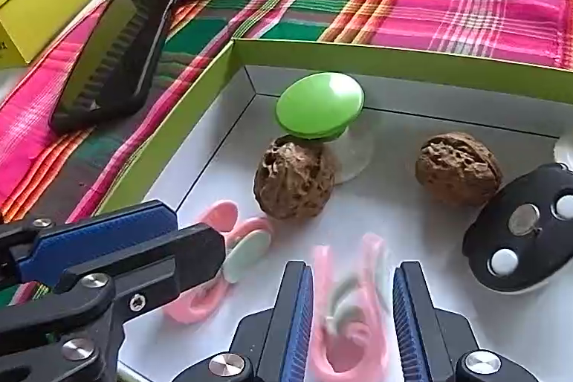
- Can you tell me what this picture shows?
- Black and blue gripper jaws reach into a shallow green-edged box holding two walnuts, pink and pale green clips, a round green-topped object and a black oval object with pale round spots, all on a bright striped cloth.
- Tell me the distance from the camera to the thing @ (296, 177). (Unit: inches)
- about 6.1 inches
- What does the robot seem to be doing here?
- Picking up a pink clip
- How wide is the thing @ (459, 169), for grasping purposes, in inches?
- about 1.2 inches
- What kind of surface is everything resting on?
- The small items are in a shallow white box or lid with green edges, which sits on a colourful striped and plaid cloth.
